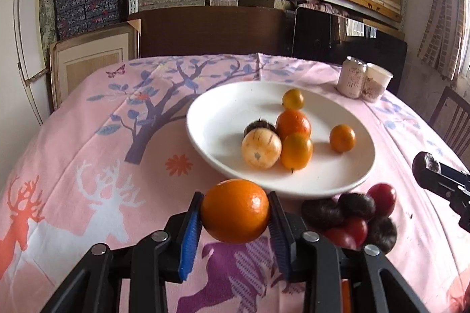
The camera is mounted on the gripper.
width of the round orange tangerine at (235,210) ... 4cm
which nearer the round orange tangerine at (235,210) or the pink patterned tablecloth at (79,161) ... The round orange tangerine
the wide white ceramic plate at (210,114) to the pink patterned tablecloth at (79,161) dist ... 19cm
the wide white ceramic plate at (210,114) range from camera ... 29cm
